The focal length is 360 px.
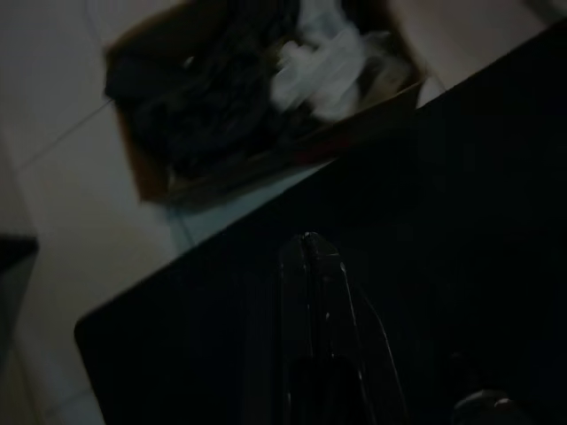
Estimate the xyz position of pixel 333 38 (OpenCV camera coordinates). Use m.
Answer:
(0.065, -0.237, 0.485)

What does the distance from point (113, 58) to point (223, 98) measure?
0.243m

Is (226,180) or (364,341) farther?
(226,180)

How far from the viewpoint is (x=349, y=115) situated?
50.7cm

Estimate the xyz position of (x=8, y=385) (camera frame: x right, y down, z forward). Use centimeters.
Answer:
(-64.6, 40.6, 81.9)

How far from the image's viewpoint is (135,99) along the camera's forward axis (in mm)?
564

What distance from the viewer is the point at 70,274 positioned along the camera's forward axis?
79.7 cm

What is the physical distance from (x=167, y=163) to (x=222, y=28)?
24.3 centimetres

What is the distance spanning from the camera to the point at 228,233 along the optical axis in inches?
28.15

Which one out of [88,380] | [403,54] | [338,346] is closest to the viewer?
[338,346]

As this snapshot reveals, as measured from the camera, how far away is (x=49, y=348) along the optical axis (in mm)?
796

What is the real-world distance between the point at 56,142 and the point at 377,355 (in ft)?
3.214

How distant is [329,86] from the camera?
1.606ft

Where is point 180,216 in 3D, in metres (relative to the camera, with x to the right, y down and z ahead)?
(-0.221, 0.011, 0.741)

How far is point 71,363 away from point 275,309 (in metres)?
0.905

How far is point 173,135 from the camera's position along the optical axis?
0.522m

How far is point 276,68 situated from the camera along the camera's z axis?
0.481m

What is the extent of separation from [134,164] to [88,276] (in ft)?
1.229

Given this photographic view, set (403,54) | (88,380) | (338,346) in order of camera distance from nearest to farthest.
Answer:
(338,346) < (403,54) < (88,380)

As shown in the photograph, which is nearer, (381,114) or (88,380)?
(381,114)

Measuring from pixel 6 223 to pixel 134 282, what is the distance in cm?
31.6

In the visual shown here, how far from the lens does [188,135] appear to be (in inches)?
19.98
